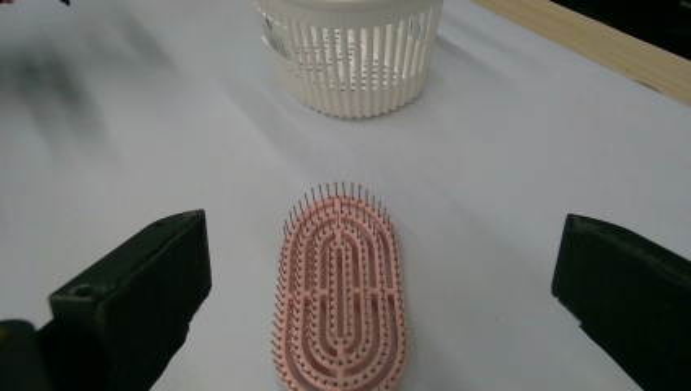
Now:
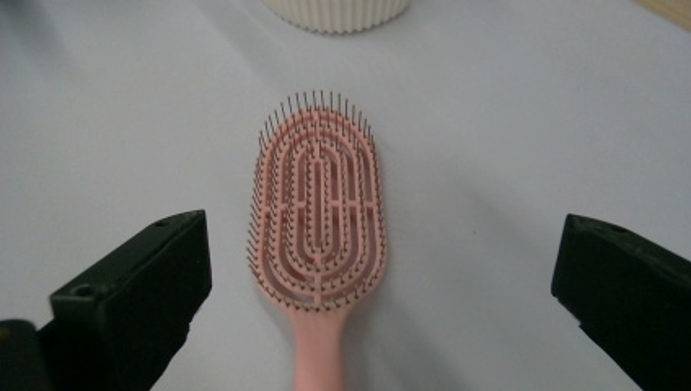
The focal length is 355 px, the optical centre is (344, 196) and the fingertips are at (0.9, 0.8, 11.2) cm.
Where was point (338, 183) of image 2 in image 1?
[359, 269]
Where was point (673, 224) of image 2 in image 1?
out of view
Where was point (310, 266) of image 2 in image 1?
[333, 359]
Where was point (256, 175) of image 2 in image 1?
[280, 261]
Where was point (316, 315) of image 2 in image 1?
out of view
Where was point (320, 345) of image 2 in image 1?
out of view
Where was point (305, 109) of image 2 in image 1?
[327, 198]
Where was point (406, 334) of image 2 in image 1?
out of view
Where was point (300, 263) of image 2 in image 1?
[323, 355]
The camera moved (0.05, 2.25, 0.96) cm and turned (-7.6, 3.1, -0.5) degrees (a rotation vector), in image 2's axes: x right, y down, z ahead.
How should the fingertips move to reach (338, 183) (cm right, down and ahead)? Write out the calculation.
Match in image 1: (359, 269)
Lens distortion: small
Corrected for the turn = (359, 269) rotated by (7.6, -3.1, 0.5) degrees = (339, 221)
Parallax in y = 221 − 183 = 38 px
Pixels from centre = 221 − 196 = 25 px
Depth = (focal length × move down − pixels from centre × move ahead) / parallax = (355 × 2.25 − 25 × 0.96) / 38 = (798.75 − 24) / 38 = 774.75 / 38 = 20.4 cm
Right of the camera = (x − centre x) × depth / focal length = (338 − 344) × 20.4 / 355 = -0.3 cm
Down from the camera = (y − centre y) × depth / focal length = (183 − 196) × 20.4 / 355 = -0.7 cm
Offset = (right, down, depth) − fingertips = (-0.3, -0.7, 20.4) − (0.9, 0.8, 11.2) = (-1.2, -1.5, 9.2) cm
Would the fingertips close on that exact spot? no
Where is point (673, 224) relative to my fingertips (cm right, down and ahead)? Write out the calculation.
Match in image 1: out of view, so can't triangulate
Estimated depth ≈ 19.4 cm
Right of the camera ≈ 18.2 cm
Down from the camera ≈ 1.5 cm
Offset = (right, down, depth) − fingertips = (18.2, 1.5, 19.4) − (0.9, 0.8, 11.2) = (17.3, 0.7, 8.2) cm
Would the fingertips close on that exact spot? no
